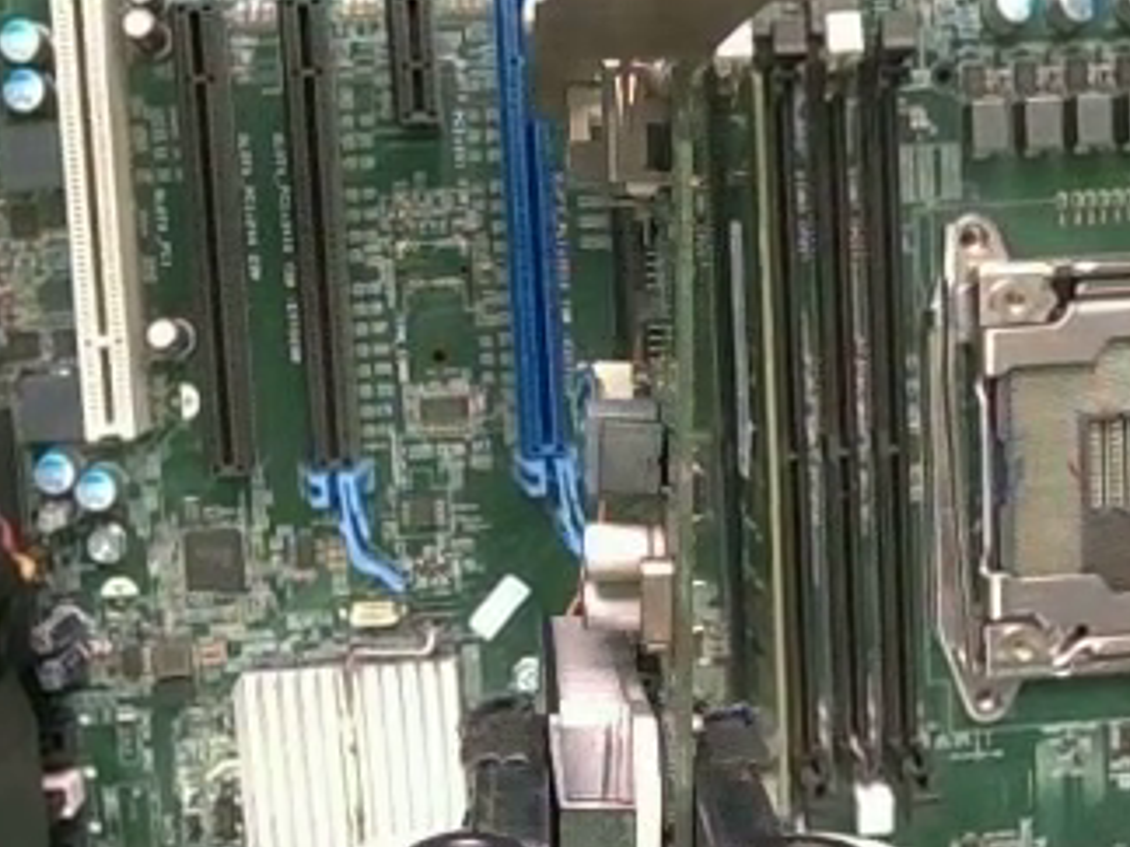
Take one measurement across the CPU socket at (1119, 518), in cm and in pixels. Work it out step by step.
Real span ~ 8.4 cm
Opposite edges: (1107, 260), (1127, 672)
Span in pixels = sqrt((1127 - 1107)**2 + (672 - 260)**2) = 412 px
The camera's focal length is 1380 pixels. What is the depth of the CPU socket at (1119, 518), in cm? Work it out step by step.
Depth = focal length * real span / span in pixels = 1380 * 8.4 / 412 = 28.1 cm
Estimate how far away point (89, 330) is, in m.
0.255
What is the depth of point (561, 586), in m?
0.275
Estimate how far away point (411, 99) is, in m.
0.260
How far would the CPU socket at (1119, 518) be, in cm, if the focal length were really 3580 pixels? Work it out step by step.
Depth = focal length * real span / span in pixels = 3580 * 8.4 / 412 = 73.0 cm
